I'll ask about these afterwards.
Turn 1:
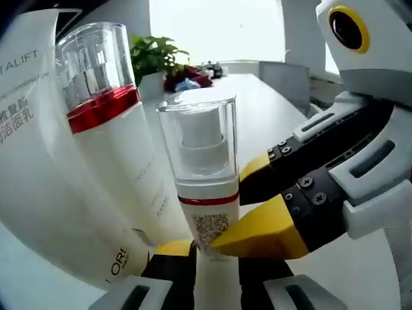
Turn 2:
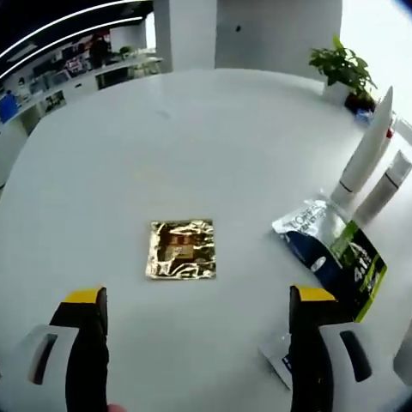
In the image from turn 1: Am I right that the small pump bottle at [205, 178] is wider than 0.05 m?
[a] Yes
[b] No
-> b
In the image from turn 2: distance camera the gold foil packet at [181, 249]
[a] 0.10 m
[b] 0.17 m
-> b
